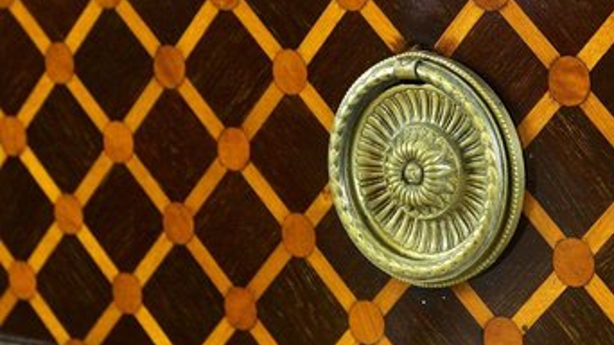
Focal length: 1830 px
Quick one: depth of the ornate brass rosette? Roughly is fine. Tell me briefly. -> Somewhere near 47cm.
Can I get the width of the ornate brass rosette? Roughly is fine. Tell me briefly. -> The ornate brass rosette: about 6cm.
